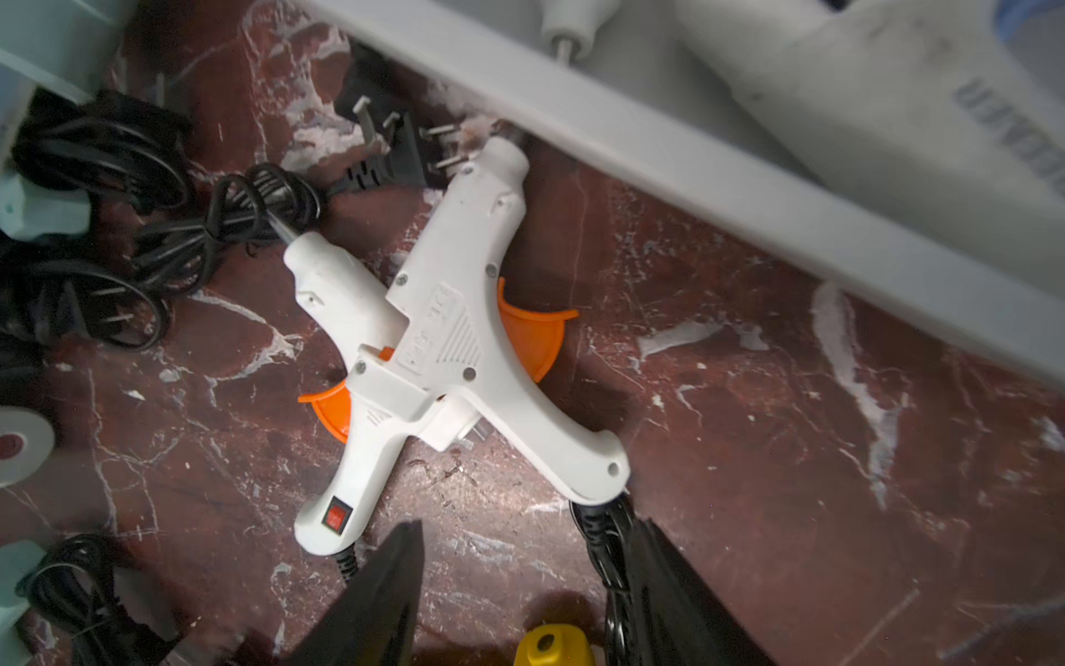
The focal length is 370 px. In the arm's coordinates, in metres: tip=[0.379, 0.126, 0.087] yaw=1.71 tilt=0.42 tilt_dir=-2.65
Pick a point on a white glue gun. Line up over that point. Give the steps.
White glue gun: at (438, 373)
Going straight down, the gripper lands at: (543, 465)
Offset right in the picture ≈ -0.038 m
Offset up in the picture ≈ 0.033 m
Picture right, in the arm's axes = (cos(yaw), sin(yaw)) = (cos(1.71), sin(1.71)) = (-0.139, 0.990)
Picture up, in the arm's axes = (-sin(yaw), cos(yaw)) = (-0.990, -0.139)
Move = offset right × picture right + offset up × picture up = -0.038 × (-0.139, 0.990) + 0.033 × (-0.990, -0.139) = (-0.027, -0.042) m
Goal = tip + move = (0.379, 0.126) + (-0.027, -0.042) = (0.352, 0.084) m
Length of the move = √((-0.027)² + (-0.042)²) = 0.050 m
Already lined up (within 0.02 m)? 0.050 ≥ 0.02, so no
